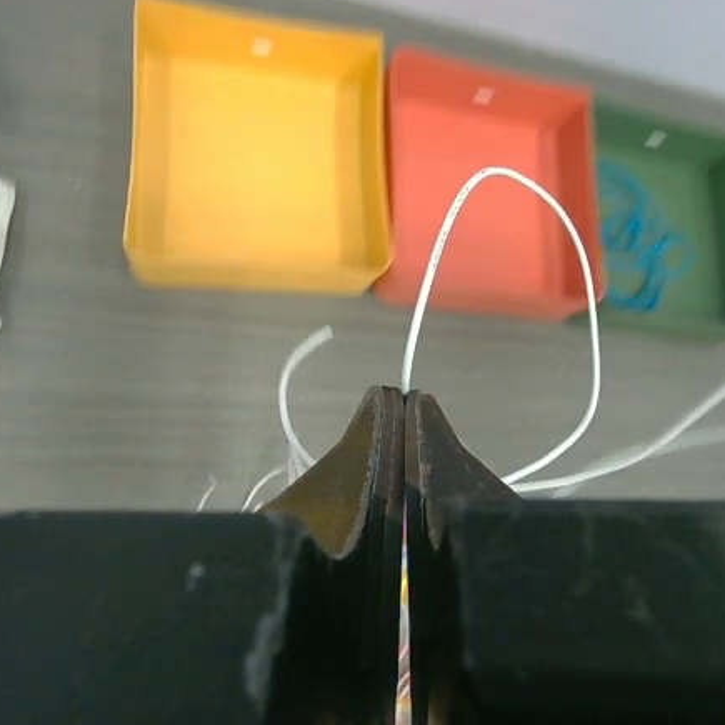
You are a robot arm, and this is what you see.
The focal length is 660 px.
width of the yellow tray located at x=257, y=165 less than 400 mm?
Yes.
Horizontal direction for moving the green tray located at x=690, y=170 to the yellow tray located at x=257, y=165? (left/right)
left
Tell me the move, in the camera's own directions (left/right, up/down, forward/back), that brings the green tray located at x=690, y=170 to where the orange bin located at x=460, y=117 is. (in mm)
246 to the left / 29 up / 79 back
